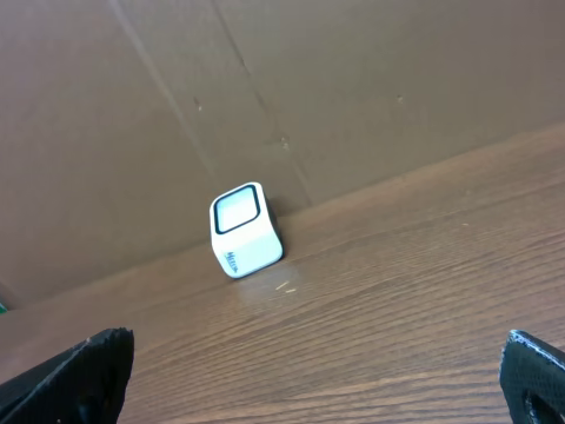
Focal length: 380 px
Query: Straight-line distance, point column 187, row 207 to point column 71, row 70, in centimetres?
Result: 29.2 cm
Query: How much more distant than point column 120, row 403 is point column 71, row 70, in centimetres?
Result: 55.3 cm
Query: In this photo, does point column 237, row 88 lie less than 90 cm from the point the shot was taken from? Return a boolean.
Result: True
